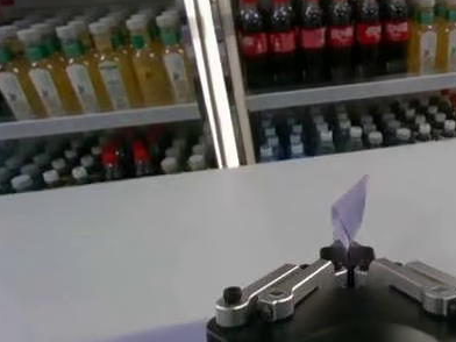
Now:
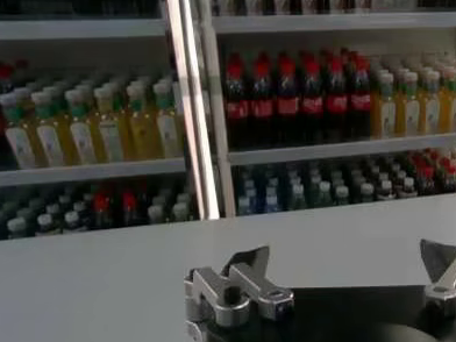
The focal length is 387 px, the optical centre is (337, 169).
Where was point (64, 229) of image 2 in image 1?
[73, 185]
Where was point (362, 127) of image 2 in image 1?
[398, 62]
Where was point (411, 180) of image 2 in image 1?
[452, 123]
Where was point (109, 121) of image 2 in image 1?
[110, 62]
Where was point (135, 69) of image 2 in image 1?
[135, 1]
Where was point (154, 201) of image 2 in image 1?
[167, 154]
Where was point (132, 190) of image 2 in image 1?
[142, 141]
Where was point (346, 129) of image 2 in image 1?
[379, 65]
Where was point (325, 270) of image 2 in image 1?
[394, 228]
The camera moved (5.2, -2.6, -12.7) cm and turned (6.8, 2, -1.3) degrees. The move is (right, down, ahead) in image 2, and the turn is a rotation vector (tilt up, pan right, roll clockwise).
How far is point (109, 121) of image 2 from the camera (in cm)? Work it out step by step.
In image 1: (110, 62)
Lens distortion: small
With the camera's turn undone = (110, 62) rotated by (-6.8, -2, 1.3) degrees = (100, 103)
Disparity in y = 103 - 121 = -18 px
Pixels from centre = 103 - 169 = -66 px
Depth = (focal length × move down - pixels from centre × move ahead) / disparity = (387 × (-2.6) - (-66) × (-12.7)) / (-18) = (-1006.2 - 838.2) / (-18) = -1844.4 / (-18) = 102.5 cm
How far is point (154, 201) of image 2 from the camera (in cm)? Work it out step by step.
In image 1: (167, 154)
Lens distortion: small
With the camera's turn undone = (167, 154) rotated by (-6.8, -2, 1.3) degrees = (150, 196)
Disparity in y = 196 - 201 = -5 px, too small to triangulate
Estimated depth ≈ 115.6 cm
